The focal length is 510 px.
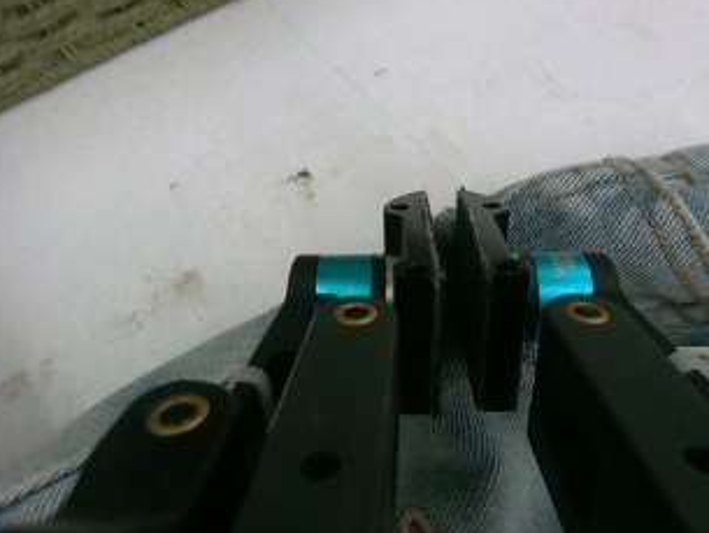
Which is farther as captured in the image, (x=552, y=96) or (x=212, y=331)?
(x=552, y=96)

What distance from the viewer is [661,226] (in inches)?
3.77

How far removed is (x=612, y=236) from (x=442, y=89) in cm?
11.1

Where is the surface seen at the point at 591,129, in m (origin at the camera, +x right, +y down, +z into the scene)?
(0.086, -0.050, 0.174)

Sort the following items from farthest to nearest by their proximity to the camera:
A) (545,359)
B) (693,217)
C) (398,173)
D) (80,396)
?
(398,173) > (80,396) > (693,217) > (545,359)

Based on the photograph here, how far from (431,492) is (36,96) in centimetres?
20.8

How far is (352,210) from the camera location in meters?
0.166

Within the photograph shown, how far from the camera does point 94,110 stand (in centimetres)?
20.1

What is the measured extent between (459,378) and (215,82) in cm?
15.7

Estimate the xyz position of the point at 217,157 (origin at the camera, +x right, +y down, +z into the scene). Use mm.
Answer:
(-48, -38, 183)

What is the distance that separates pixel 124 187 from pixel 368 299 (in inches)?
5.26

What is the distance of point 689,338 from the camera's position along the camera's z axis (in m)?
0.097

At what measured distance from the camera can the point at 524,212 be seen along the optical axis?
4.23 inches

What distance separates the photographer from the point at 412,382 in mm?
87

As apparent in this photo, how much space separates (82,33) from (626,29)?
0.712 ft

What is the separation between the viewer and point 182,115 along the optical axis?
19.5 cm

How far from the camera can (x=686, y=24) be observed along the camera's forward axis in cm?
19.9

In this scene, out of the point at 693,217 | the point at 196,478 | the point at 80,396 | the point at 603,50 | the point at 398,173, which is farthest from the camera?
the point at 603,50

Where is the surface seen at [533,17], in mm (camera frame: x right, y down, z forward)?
(77, -107, 209)

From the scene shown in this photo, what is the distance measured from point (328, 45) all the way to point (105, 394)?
6.03 inches

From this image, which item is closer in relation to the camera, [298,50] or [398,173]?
[398,173]

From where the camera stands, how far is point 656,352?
0.203ft

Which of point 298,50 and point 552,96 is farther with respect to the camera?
point 298,50
